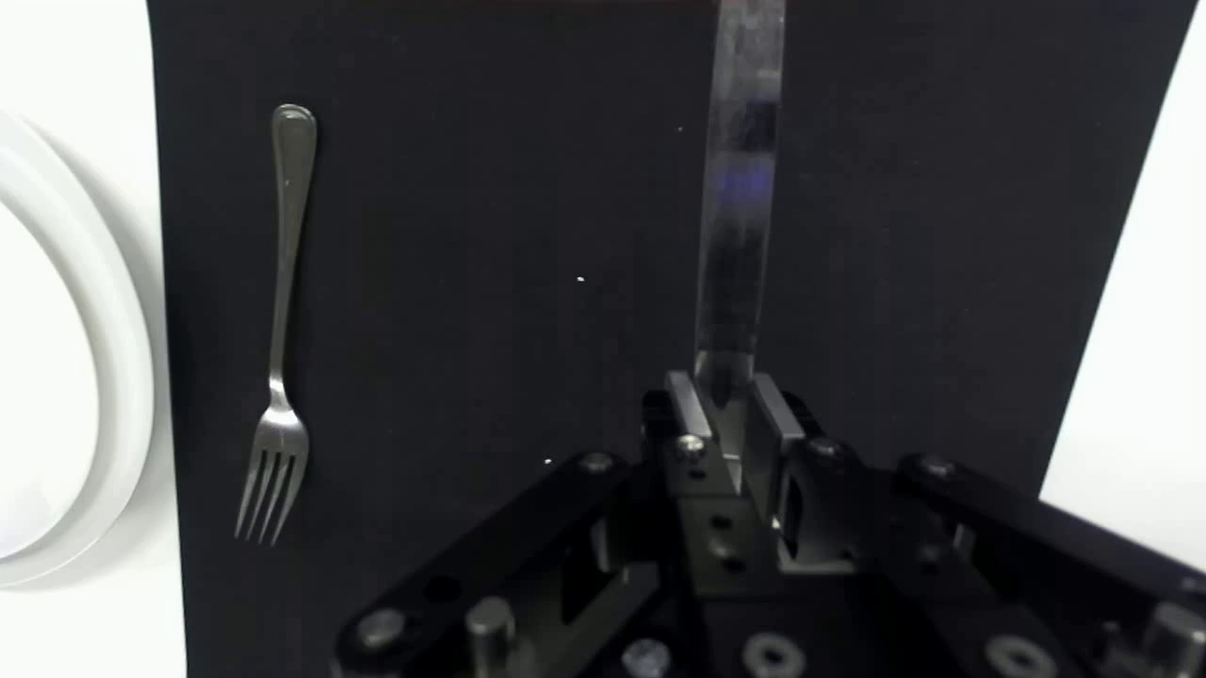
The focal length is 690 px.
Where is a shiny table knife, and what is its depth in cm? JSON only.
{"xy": [741, 217], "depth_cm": 15.6}
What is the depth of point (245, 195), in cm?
28.3
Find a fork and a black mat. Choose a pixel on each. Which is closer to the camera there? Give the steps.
Fork: pixel (280, 437), depth ≈ 30.9 cm
Black mat: pixel (489, 282), depth ≈ 28.1 cm
Comparison: 28.1 < 30.9
Closer: black mat
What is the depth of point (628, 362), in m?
0.283
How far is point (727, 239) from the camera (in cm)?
15.8
